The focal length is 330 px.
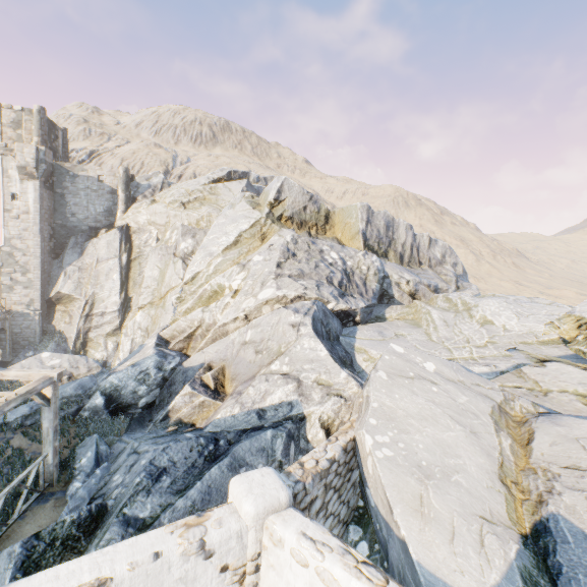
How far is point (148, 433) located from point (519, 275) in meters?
61.2

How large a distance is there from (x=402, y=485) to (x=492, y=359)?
6880 mm

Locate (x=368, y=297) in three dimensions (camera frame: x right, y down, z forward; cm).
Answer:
(403, 21, 1746)

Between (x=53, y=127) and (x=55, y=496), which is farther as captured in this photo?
(x=53, y=127)

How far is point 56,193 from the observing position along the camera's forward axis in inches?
1269

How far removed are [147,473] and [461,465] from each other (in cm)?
599

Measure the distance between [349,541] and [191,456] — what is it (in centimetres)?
371

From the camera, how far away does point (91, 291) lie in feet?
99.5

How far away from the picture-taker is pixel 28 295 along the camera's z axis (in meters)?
30.0

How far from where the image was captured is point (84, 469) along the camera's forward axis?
8.82 metres

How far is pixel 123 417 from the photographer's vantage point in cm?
1205

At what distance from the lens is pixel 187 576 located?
12.3 ft

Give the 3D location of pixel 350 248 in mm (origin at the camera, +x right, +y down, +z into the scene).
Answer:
(3328, -2622, 19084)

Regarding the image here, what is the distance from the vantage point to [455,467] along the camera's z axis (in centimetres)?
531

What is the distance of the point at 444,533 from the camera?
4423mm

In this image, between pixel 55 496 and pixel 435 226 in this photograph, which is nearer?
pixel 55 496

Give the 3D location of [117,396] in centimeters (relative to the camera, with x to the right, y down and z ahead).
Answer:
(-673, 392, 1237)

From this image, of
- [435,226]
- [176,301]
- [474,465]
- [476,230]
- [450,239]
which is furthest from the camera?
[476,230]

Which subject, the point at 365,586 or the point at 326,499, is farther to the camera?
the point at 326,499

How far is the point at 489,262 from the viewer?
56.6m

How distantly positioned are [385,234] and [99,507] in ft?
75.0

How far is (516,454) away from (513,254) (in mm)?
72568

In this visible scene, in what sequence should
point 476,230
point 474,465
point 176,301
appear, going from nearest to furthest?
1. point 474,465
2. point 176,301
3. point 476,230
